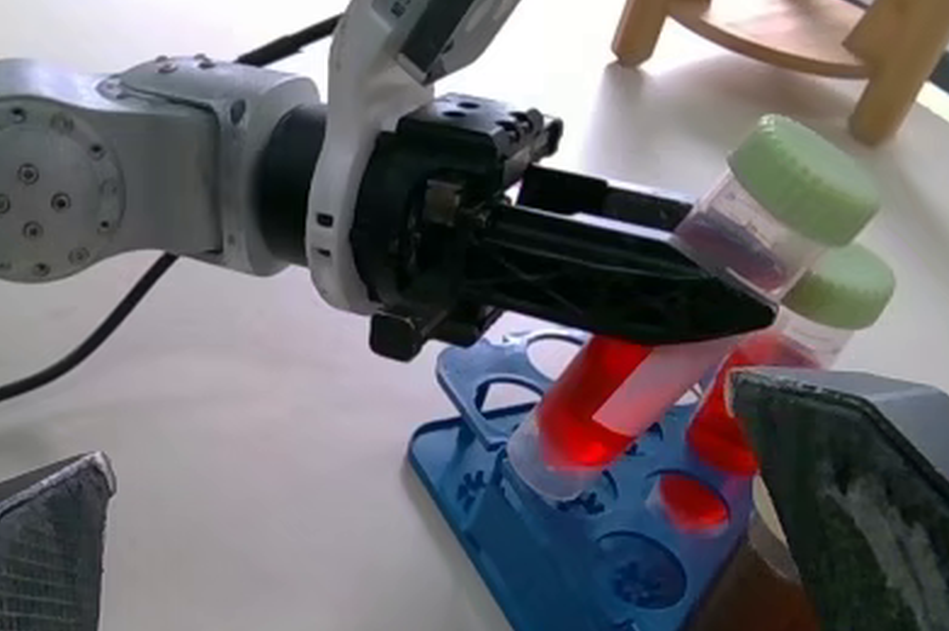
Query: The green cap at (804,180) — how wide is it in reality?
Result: About 32 mm
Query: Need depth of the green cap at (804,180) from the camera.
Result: About 210 mm
